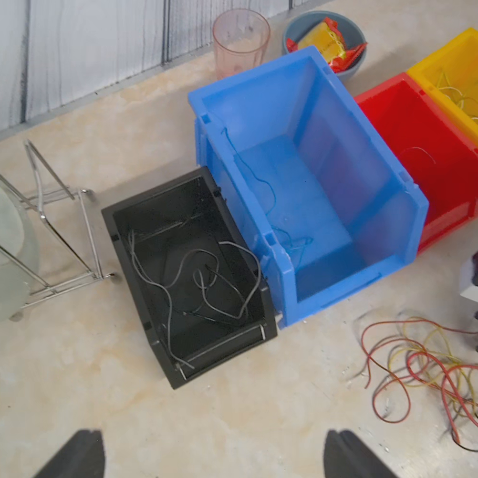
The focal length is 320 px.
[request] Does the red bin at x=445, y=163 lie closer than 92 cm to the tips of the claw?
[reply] yes
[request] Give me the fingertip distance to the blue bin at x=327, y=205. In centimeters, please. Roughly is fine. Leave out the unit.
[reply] 36
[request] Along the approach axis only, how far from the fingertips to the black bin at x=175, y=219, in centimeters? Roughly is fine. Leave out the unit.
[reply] 31
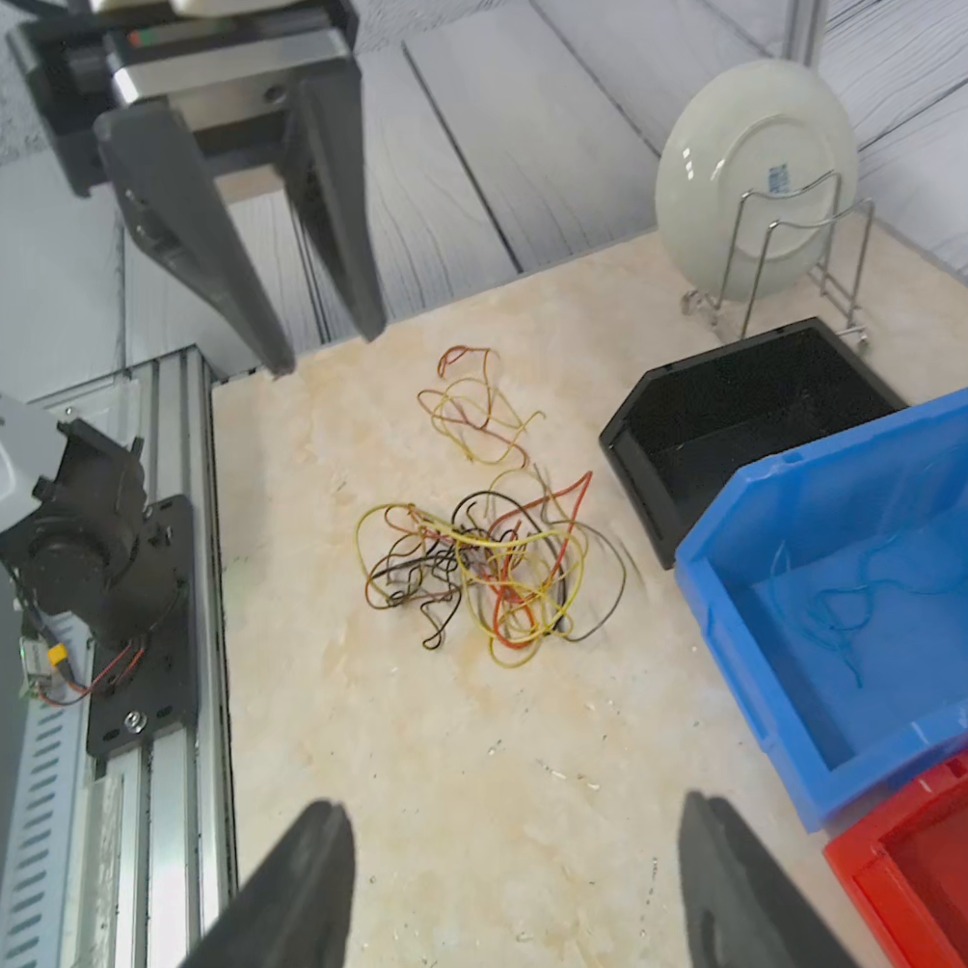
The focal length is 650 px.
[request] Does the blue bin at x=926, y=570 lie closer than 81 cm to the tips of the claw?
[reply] yes
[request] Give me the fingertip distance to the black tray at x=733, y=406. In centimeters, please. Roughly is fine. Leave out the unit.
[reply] 45
